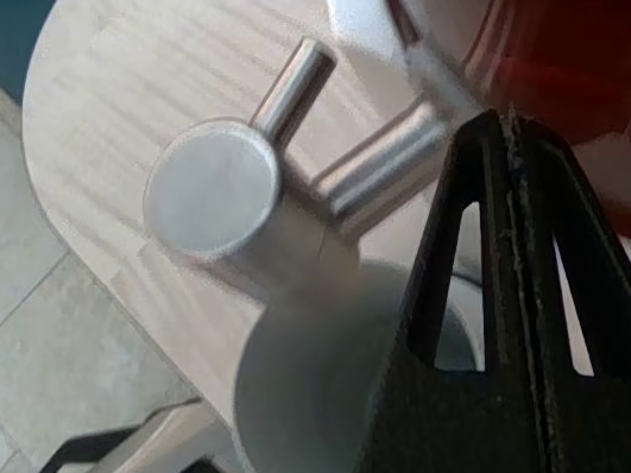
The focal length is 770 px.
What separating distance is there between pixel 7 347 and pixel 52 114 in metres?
1.006

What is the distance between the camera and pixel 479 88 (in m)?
0.136

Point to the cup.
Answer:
(301,409)

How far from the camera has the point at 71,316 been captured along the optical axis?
137.8 cm

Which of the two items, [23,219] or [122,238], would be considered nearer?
[122,238]

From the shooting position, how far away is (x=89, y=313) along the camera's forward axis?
1.371m

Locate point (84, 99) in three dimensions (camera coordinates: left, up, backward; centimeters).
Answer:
(14.0, 8.6, -49.4)

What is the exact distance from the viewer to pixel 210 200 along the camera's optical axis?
0.136m

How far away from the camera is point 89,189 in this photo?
47.3 centimetres

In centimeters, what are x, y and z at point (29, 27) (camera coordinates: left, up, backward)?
(33.7, 25.1, -95.4)

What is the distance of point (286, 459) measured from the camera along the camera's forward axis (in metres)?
0.229

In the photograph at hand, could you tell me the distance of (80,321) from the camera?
4.499ft

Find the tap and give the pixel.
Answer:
[229,200]

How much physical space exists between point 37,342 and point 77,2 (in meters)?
0.976

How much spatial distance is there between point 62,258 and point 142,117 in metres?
1.010

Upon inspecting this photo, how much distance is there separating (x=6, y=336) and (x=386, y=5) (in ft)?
4.509

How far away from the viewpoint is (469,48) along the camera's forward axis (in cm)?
13.1
